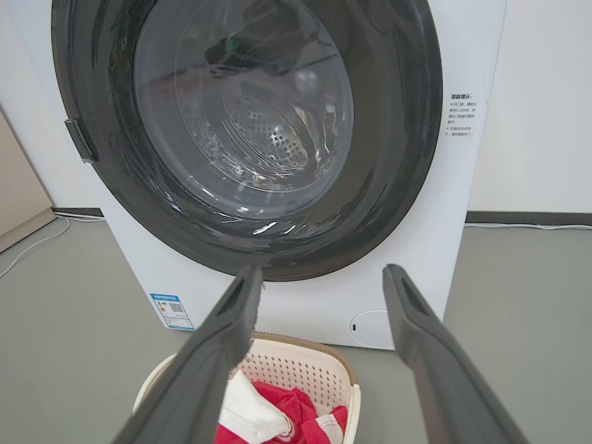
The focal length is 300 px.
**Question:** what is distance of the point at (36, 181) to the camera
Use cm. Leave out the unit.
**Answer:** 142.7

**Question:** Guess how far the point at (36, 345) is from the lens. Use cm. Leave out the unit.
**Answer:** 79.1

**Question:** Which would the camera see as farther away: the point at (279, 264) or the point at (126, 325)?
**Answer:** point at (126, 325)

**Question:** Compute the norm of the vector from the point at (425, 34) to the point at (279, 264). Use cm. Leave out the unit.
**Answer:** 36.5

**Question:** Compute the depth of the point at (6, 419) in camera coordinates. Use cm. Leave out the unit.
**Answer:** 60.9

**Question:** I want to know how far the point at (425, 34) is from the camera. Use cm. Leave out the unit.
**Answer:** 30.9

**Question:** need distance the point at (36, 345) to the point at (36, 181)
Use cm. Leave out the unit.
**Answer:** 94.3

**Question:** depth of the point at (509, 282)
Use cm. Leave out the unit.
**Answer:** 77.9

